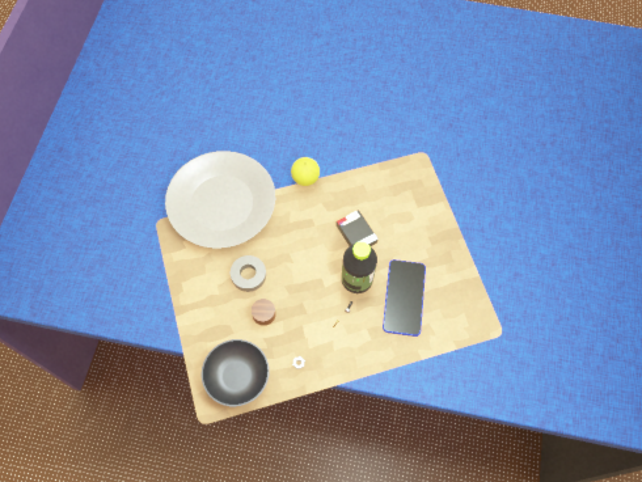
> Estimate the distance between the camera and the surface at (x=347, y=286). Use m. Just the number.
1.28
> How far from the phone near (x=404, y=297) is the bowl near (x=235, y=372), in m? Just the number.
0.35
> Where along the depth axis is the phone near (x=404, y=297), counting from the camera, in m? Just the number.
1.29
